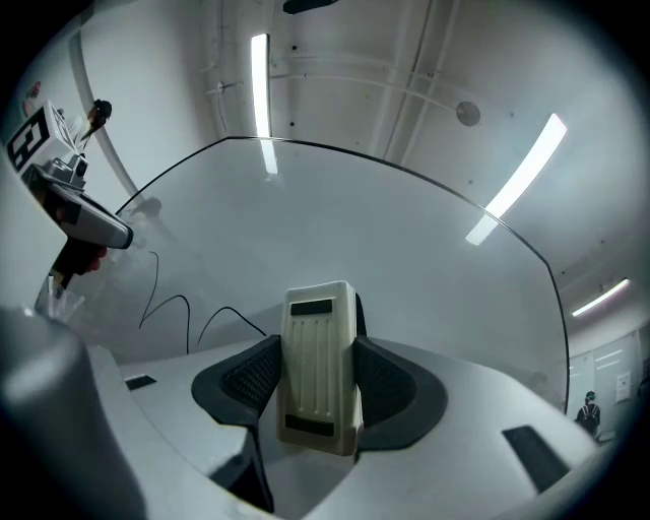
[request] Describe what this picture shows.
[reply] A fisheye view shows black gripper fingers holding a pale ribbed block in front of a glossy white surface with a thin black squiggly line, beneath a white ceiling with lit strip lights.
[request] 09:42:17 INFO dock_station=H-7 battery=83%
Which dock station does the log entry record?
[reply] H-7
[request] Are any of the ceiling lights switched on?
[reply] Yes, they are lit.
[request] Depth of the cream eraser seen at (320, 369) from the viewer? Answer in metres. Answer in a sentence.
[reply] The cream eraser seen at (320, 369) sits 0.083 m from the camera.
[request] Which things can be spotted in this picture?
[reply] Pale ribbed block, black gripper fingers, white surface, thin black line, another device with a black-and-white marker, ceiling lights
